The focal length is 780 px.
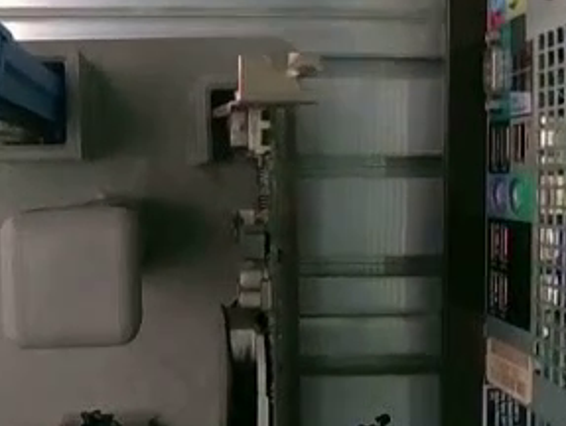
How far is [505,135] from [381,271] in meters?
0.072

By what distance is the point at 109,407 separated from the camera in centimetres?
30.1

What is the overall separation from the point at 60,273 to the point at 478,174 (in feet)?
0.619

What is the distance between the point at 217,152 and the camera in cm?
27.0

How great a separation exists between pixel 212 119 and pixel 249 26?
64 mm

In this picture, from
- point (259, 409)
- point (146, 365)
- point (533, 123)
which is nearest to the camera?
point (259, 409)

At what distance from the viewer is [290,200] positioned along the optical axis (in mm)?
309

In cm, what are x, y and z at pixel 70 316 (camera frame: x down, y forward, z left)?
(2.2, 16.0, 4.5)

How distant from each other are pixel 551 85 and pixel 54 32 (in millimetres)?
183

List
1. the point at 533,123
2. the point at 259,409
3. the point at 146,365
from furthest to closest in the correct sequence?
the point at 146,365, the point at 533,123, the point at 259,409

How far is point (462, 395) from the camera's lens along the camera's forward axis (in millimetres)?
308

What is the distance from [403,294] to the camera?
1.047 feet

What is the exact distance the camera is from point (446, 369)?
0.307 m

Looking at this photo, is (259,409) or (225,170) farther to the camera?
(225,170)

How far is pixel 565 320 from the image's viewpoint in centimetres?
24.6

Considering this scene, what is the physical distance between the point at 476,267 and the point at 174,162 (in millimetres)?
122

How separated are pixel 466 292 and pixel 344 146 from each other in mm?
73

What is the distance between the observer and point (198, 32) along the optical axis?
0.306 metres

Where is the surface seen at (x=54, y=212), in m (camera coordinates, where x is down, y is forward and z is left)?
(0.000, 0.162, 0.049)

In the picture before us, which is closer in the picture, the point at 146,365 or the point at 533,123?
the point at 533,123

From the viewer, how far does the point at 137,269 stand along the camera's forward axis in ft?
0.541

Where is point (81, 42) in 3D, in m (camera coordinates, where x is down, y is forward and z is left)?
(-0.066, 0.294, 0.078)
